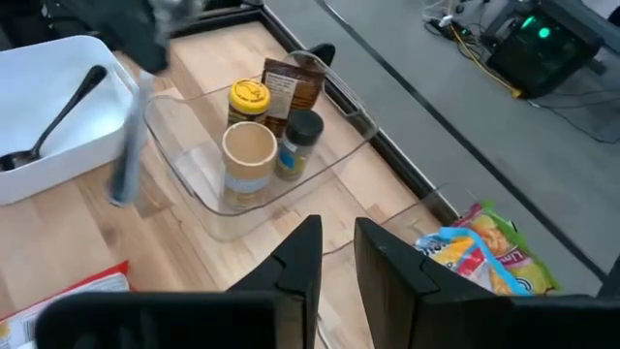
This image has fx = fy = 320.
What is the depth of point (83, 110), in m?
0.417
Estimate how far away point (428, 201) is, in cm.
49.8
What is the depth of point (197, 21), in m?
0.564
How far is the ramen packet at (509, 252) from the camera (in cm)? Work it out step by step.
Actual size ≈ 3.7 cm
Edge pixels: (501, 262), (523, 237)
Apparent size = √((523 - 501)² + (262 - 237)²) = 33 px
Distance = focal length · actual size / apparent size = 320 · 3.7 / 33 = 35.9 cm
